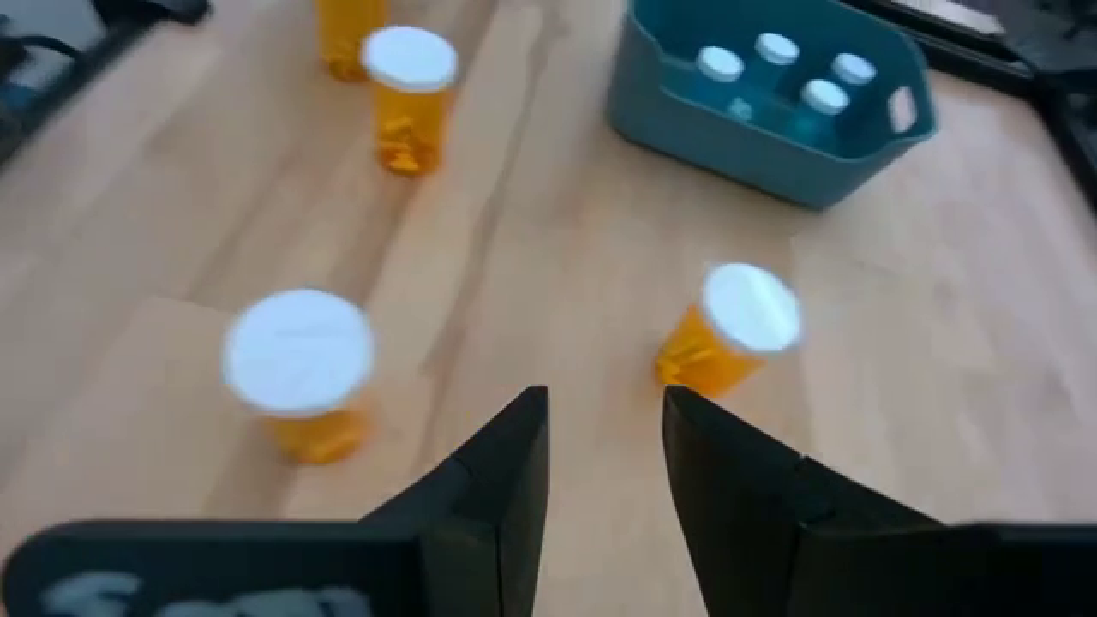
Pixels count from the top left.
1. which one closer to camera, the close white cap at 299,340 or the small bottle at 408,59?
The close white cap
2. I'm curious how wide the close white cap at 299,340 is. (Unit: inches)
Approximately 1.8 inches
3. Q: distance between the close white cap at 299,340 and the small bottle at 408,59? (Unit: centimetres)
Approximately 16.1 centimetres
